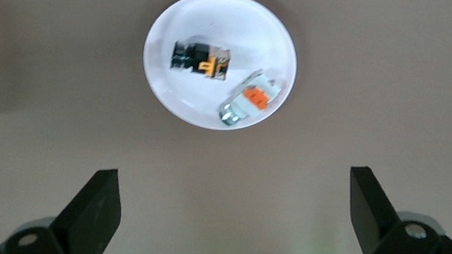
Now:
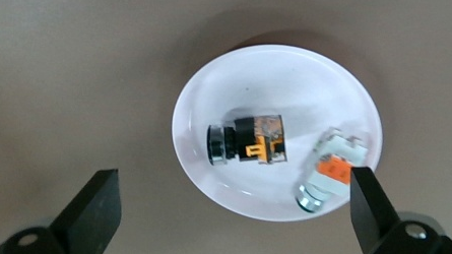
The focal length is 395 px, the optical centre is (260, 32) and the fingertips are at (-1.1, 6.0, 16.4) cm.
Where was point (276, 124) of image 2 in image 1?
[225, 54]
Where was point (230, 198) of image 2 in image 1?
[170, 101]
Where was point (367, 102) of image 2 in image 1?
[291, 58]
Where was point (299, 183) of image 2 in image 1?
[225, 103]
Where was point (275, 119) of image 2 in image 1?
[225, 51]
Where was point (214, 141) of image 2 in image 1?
[177, 53]
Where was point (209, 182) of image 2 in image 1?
[160, 85]
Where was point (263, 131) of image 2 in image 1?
[215, 55]
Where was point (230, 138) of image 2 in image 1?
[189, 54]
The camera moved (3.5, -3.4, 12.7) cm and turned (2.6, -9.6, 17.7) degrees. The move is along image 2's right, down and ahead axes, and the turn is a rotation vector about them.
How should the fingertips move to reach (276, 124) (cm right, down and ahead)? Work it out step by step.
Match in image 1: (225, 54)
Lens distortion: small
Corrected for the turn = (225, 54) rotated by (-2.6, 9.6, -17.7) degrees = (301, 71)
Disparity in y = 71 - 124 = -53 px
Pixels from centre = 71 - 32 = 39 px
Depth = (focal length · move down - pixels from centre · move ahead) / disparity = (395 · (-3.4) - 39 · 12.7) / (-53) = (-1343 - 495.3) / (-53) = -1838.3 / (-53) = 34.7 cm
Right of the camera = (x - centre x) · depth / focal length = (276 - 260) · 34.7 / 395 = 1.4 cm
Down from the camera = (y - centre y) · depth / focal length = (124 - 32) · 34.7 / 395 = 8.1 cm
From the fingertips = (right, down, depth) - fingertips = (1.4, 8.1, 34.7) - (-1.1, 6.0, 16.4) = (2.5, 2.1, 18.3) cm
Would closing now pinch that exact spot? no
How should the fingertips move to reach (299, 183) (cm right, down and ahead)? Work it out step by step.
Match in image 1: (225, 103)
Lens distortion: small
Corrected for the turn = (225, 103) rotated by (-2.6, 9.6, -17.7) degrees = (317, 119)
Disparity in y = 119 - 183 = -64 px
Pixels from centre = 119 - 32 = 87 px
Depth = (focal length · move down - pixels from centre · move ahead) / disparity = (395 · (-3.4) - 87 · 12.7) / (-64) = (-1343 - 1104.9) / (-64) = -2447.9 / (-64) = 38.2 cm
Right of the camera = (x - centre x) · depth / focal length = (299 - 260) · 38.2 / 395 = 3.8 cm
Down from the camera = (y - centre y) · depth / focal length = (183 - 32) · 38.2 / 395 = 14.6 cm
From the fingertips = (right, down, depth) - fingertips = (3.8, 14.6, 38.2) - (-1.1, 6.0, 16.4) = (4.9, 8.6, 21.8) cm
Would closing now pinch that exact spot? no
